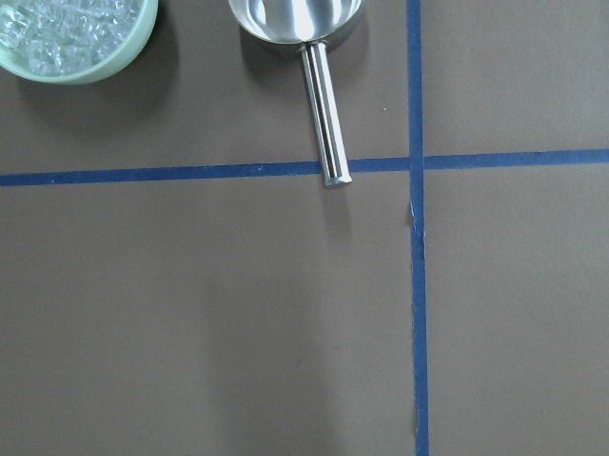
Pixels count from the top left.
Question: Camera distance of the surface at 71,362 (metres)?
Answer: 0.358 metres.

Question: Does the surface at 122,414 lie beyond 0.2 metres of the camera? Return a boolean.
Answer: True

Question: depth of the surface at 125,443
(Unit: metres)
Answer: 0.355 metres.

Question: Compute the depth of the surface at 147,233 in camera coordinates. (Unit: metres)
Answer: 0.349 metres.

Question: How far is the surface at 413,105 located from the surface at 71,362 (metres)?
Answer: 0.338 metres.

